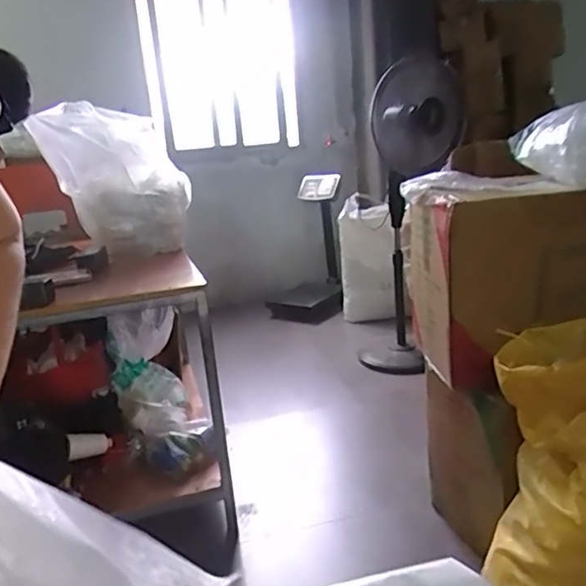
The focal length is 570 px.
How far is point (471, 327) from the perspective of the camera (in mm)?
1385

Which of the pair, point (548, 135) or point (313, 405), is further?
point (313, 405)

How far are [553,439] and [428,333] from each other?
0.405m

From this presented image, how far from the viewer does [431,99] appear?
2034 millimetres

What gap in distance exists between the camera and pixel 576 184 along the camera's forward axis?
44.60 inches

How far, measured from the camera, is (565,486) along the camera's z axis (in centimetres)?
92.7

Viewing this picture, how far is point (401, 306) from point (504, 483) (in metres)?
1.348

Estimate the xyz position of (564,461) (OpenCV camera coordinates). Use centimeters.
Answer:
(45.5, 28.1, 95.9)

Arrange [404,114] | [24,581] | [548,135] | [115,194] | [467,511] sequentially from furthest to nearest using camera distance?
[404,114] > [115,194] > [467,511] > [548,135] > [24,581]

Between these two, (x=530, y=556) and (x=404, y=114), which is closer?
(x=530, y=556)

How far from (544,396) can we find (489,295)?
1.360 ft

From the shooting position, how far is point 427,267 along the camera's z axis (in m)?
1.265

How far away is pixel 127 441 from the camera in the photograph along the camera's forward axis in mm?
1484

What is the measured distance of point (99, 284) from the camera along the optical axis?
1594mm

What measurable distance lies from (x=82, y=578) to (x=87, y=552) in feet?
0.109

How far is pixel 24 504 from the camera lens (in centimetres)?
50.4

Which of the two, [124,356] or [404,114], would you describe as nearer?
[124,356]

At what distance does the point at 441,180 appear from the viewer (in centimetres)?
125.8

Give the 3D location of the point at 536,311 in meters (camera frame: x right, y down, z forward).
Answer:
(0.530, 0.039, 1.243)

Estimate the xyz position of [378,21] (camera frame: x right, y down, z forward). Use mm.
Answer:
(399, -1268, 2650)

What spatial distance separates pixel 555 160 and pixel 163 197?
104.7 cm

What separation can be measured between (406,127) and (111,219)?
117.0 cm

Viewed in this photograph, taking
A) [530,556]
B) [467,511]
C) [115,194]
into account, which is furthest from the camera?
[115,194]
